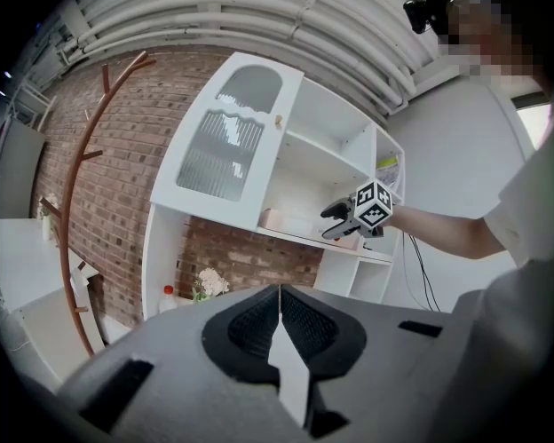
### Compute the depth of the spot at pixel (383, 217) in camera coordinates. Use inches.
around 10.2 in

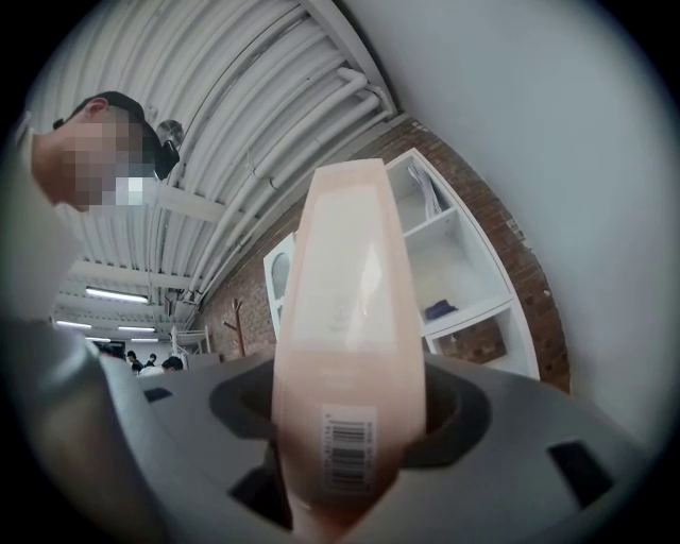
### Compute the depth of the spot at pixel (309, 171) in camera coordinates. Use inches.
around 44.9 in

